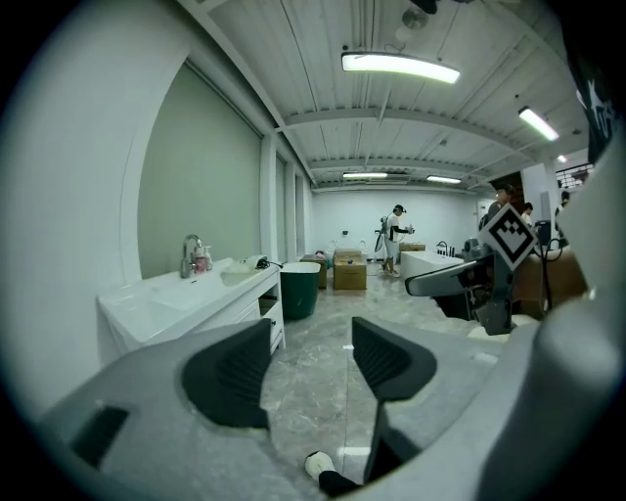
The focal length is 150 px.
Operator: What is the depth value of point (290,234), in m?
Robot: 3.04
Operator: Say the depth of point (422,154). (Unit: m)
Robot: 2.70
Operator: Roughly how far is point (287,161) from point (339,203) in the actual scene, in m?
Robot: 2.36
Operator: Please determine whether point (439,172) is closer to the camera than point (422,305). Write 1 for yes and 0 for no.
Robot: 0
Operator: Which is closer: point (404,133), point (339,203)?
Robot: point (404,133)
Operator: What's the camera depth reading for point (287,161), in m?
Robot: 2.88
